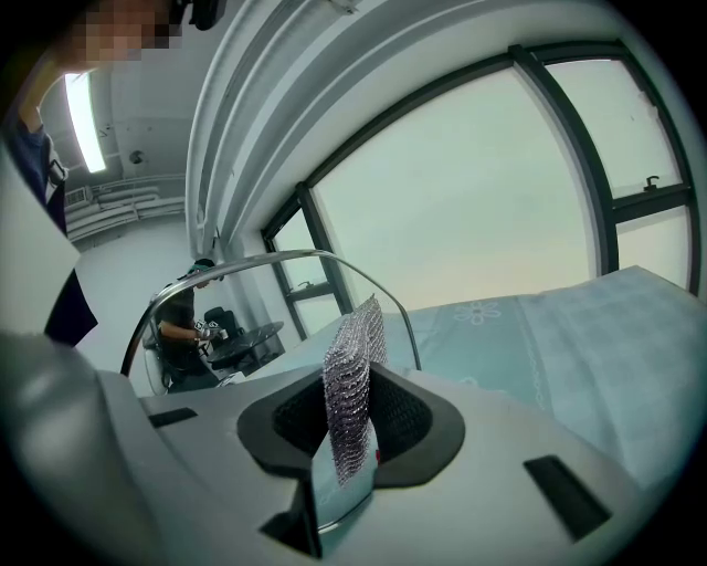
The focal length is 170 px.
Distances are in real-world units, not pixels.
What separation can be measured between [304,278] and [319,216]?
0.725m

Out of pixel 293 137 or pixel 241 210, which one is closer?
pixel 293 137

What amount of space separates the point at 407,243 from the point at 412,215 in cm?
17.3

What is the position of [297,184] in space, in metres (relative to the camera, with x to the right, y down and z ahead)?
(-0.464, -0.822, 1.254)

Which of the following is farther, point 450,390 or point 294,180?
point 294,180

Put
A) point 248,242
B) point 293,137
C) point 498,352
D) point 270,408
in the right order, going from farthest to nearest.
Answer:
point 248,242
point 293,137
point 498,352
point 270,408

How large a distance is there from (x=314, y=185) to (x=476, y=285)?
1386 millimetres

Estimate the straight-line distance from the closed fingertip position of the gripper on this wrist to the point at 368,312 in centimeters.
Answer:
3.7

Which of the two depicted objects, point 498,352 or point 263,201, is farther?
point 263,201

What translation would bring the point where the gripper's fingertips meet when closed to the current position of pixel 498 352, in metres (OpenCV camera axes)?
(0.328, 0.103, 0.173)

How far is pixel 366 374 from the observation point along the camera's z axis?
80mm

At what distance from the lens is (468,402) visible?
0.165ft

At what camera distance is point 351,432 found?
0.073 metres

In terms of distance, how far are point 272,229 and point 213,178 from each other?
2.845 ft

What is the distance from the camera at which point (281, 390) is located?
0.065 meters

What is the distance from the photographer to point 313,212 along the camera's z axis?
1.290 m

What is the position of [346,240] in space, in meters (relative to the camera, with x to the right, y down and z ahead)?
(-0.049, -0.316, 1.263)

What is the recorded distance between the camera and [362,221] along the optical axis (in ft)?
3.670

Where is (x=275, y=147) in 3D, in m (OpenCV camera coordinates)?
(-0.555, -0.965, 0.946)

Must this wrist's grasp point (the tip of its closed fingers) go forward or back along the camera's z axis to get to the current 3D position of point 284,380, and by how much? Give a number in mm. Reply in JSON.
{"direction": "back", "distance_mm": 34}

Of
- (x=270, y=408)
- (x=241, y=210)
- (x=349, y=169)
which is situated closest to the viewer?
(x=270, y=408)

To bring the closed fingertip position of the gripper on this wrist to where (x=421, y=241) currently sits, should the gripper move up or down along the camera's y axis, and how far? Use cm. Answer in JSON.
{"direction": "up", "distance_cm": 28.3}

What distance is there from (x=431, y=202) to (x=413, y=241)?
24.1 centimetres

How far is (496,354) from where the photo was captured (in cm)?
27.7

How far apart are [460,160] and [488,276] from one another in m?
0.614

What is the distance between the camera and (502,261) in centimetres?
66.4

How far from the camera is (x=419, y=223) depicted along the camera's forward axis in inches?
34.87
